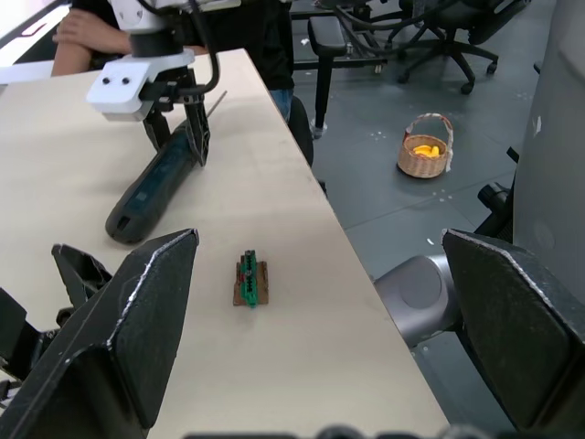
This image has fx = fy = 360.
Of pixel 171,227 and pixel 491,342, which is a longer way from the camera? pixel 171,227
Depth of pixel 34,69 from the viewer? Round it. about 94cm
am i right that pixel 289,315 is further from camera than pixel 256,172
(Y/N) N
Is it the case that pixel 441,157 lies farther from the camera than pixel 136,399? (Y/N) Y
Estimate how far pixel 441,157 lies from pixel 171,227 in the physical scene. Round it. about 126cm
